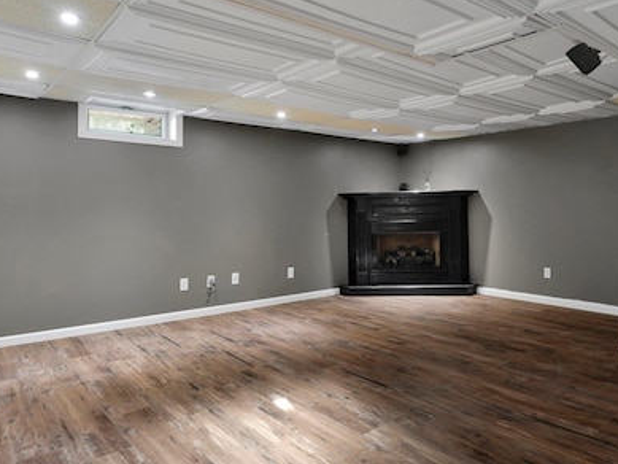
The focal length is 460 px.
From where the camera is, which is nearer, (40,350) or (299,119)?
(40,350)

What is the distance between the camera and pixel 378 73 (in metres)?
3.37

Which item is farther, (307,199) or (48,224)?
(307,199)

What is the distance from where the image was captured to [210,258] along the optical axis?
5.41 metres

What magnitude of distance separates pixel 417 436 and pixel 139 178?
380cm

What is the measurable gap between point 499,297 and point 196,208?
4.18 meters

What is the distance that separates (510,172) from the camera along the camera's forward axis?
20.1 ft

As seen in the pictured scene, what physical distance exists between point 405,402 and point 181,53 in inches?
105

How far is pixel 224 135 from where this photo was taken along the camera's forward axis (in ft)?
18.1

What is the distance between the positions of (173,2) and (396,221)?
15.9ft

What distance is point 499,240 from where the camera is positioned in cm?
627

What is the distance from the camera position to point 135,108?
4.85 metres

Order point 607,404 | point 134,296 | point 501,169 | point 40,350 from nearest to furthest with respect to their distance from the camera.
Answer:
point 607,404 → point 40,350 → point 134,296 → point 501,169

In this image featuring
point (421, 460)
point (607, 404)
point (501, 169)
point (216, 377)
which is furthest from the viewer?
point (501, 169)

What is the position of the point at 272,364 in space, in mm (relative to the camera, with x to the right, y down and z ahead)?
(-285, 1065, 3687)

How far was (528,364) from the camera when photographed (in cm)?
352

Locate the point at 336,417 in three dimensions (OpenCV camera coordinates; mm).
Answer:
(167, 1107, 2727)

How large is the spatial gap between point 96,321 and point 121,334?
0.31 metres

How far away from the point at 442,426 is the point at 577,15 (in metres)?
2.29

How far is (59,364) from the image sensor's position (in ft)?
12.3

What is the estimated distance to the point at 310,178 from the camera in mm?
6323

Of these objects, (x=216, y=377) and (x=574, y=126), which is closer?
(x=216, y=377)

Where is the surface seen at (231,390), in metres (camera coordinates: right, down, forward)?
(-0.53, 1.09, 3.17)
